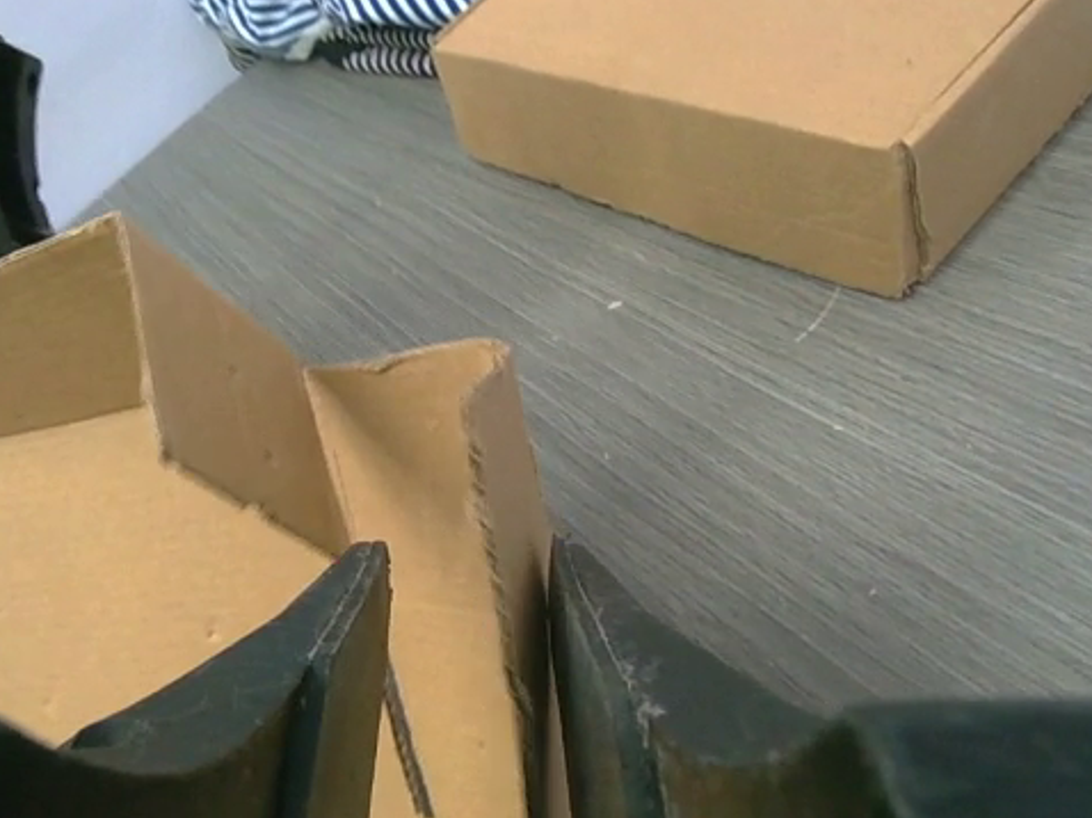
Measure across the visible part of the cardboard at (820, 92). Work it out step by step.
Real size ≈ 27.3 cm
Edges: (446, 92), (1088, 92)
Size in pixels = 1088 − 446 = 642 px
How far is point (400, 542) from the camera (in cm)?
15.7
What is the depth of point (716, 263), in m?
0.361
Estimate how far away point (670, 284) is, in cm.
36.5
